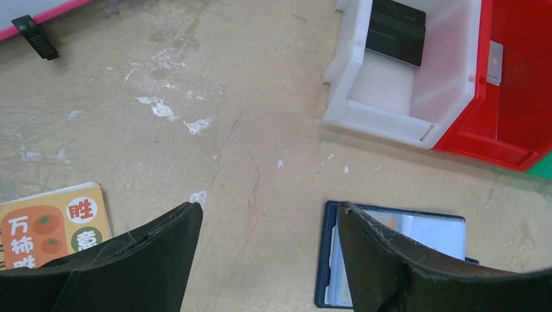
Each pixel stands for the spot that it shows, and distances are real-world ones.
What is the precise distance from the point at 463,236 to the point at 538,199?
153mm

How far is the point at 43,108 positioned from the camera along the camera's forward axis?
0.25 meters

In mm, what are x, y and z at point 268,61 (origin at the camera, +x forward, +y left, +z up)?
(301, 8, 98)

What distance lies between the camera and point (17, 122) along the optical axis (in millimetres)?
249

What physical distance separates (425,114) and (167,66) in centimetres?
26.5

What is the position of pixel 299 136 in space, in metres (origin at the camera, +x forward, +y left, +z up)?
(0.296, -0.024, 0.020)

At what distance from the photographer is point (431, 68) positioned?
304 mm

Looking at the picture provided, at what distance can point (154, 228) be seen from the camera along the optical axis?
102 mm

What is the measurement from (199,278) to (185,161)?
0.11 meters

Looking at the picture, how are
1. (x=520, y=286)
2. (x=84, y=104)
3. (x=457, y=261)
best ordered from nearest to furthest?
1. (x=520, y=286)
2. (x=457, y=261)
3. (x=84, y=104)

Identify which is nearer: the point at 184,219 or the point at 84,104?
the point at 184,219

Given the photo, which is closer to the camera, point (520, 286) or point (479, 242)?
point (520, 286)

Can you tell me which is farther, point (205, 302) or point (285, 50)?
point (285, 50)

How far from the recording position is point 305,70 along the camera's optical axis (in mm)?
308

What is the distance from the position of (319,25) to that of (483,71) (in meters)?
0.17

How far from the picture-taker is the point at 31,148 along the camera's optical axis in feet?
0.81

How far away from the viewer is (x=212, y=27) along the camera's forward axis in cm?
29.5

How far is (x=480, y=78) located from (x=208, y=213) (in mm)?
277

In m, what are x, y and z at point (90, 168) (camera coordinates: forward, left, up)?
(0.255, 0.163, -0.011)

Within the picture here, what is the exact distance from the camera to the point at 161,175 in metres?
0.27

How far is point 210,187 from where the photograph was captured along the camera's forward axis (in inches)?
10.73

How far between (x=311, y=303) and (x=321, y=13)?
1.010 feet

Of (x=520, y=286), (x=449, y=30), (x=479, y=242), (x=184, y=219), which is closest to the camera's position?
(x=520, y=286)
